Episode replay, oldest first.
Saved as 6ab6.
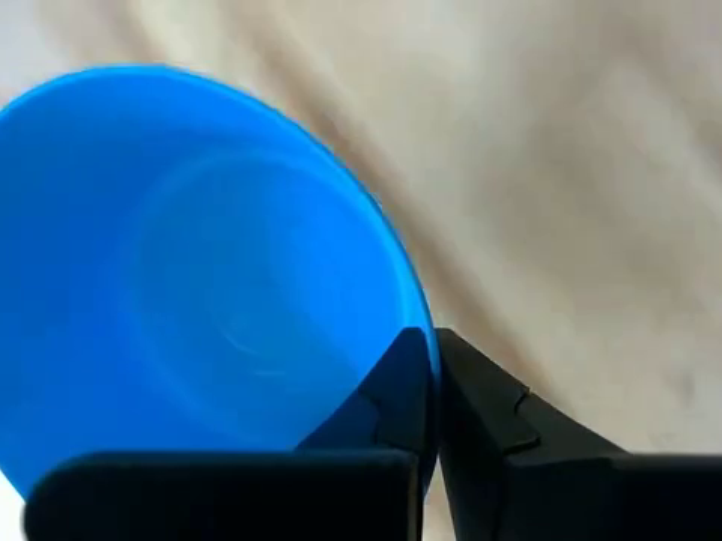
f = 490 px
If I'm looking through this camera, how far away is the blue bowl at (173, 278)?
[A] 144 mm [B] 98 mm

A

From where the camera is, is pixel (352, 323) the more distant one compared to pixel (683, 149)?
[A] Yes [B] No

B

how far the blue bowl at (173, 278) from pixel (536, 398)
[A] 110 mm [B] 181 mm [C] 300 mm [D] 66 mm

A

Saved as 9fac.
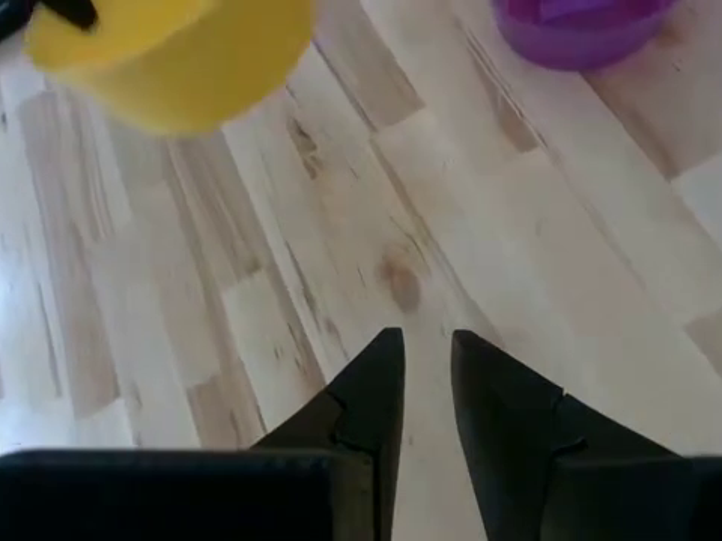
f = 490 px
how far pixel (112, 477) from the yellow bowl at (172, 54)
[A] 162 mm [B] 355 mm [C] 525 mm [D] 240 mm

A

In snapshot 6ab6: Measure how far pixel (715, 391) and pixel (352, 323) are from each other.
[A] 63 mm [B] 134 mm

B

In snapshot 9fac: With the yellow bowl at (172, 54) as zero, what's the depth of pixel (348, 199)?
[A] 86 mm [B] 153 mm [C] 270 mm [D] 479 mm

B

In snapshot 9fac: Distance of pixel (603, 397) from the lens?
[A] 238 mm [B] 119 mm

A

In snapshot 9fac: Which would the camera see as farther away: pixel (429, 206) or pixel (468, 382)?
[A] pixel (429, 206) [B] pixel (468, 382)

A

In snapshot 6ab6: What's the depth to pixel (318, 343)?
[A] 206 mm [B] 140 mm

B

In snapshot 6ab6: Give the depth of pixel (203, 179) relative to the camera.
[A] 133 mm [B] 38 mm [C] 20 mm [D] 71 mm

A

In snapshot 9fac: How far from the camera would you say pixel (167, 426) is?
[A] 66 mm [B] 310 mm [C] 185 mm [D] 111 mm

B

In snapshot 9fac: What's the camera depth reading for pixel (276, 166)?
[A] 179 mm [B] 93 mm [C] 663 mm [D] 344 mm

D

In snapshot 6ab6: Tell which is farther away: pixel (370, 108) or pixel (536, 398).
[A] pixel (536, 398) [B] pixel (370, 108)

B

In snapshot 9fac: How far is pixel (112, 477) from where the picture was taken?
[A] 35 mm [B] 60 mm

A

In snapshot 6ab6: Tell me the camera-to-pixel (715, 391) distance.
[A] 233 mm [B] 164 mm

B

